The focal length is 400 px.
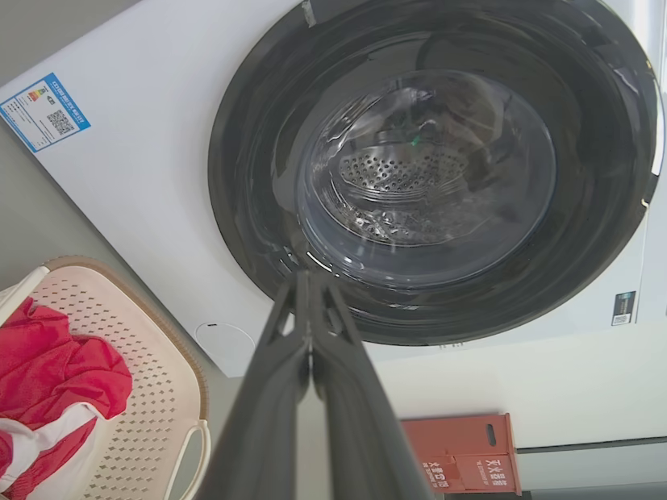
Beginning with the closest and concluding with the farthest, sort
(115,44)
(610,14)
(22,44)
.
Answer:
(610,14) → (115,44) → (22,44)

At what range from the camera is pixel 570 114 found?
406 millimetres

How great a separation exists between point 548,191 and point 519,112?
10.9cm

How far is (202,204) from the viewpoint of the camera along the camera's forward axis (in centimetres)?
53.8

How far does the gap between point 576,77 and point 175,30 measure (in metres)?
0.405

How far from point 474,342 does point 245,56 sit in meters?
0.514

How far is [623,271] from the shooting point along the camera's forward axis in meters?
0.549

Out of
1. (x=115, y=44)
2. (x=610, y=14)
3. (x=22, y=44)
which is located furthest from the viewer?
(x=22, y=44)

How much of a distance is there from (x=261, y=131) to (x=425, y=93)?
189 millimetres

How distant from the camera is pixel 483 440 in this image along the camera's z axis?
182.9cm

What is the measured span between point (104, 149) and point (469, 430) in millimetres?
1869

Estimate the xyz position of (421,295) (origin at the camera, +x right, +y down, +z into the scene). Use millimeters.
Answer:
(130, 67, 603)

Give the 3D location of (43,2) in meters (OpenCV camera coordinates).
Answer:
(-0.485, -0.415, 0.596)

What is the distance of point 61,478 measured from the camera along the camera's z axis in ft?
1.537

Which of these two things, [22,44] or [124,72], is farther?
[22,44]

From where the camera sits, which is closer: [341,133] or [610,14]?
[610,14]

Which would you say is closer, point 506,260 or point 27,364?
point 27,364

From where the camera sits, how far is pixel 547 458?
6.707 feet

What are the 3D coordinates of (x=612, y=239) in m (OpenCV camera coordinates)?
(0.327, -0.012, 0.474)

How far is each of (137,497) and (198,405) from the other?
0.126 m

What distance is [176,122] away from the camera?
18.14 inches

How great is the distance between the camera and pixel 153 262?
24.87 inches

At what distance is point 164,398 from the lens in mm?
569
